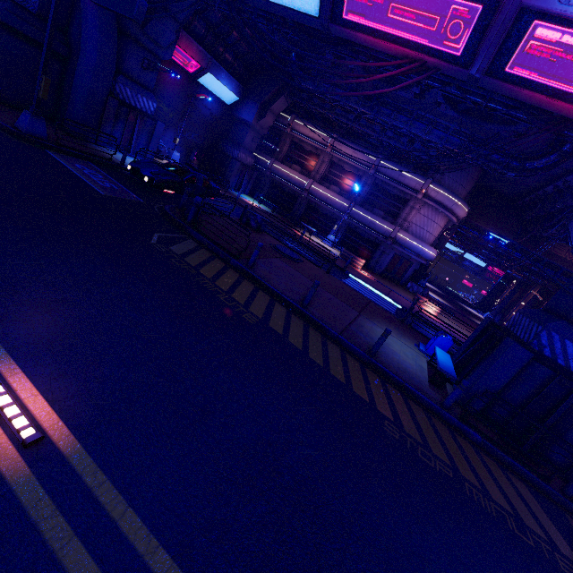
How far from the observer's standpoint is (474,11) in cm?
708

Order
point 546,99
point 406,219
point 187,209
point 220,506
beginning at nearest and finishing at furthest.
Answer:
point 220,506 → point 546,99 → point 187,209 → point 406,219

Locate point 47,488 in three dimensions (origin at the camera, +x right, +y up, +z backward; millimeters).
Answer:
(-2469, -2081, -2953)

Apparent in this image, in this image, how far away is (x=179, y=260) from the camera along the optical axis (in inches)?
365

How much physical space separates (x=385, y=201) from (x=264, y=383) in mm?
25795

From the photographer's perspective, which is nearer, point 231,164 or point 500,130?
point 500,130

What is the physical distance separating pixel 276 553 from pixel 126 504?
1.85 metres

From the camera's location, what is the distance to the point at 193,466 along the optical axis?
386 cm

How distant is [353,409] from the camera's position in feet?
22.3

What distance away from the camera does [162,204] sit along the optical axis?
45.0ft

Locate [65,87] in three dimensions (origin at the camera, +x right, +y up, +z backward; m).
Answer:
(-12.41, 11.20, -16.11)

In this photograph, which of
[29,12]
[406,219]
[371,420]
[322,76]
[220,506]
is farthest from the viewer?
[406,219]

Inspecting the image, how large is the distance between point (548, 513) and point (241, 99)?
108ft

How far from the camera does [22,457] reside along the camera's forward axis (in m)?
3.08

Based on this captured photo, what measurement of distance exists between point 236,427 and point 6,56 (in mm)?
20907

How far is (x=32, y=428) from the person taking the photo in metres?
3.30

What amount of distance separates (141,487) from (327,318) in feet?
26.6

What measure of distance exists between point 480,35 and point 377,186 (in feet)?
69.0

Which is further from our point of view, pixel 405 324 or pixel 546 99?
pixel 405 324

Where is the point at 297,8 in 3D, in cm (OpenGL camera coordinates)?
(37, 926, -954)

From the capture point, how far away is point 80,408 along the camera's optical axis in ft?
12.4

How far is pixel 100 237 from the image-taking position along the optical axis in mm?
8016

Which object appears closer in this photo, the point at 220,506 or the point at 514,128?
the point at 220,506
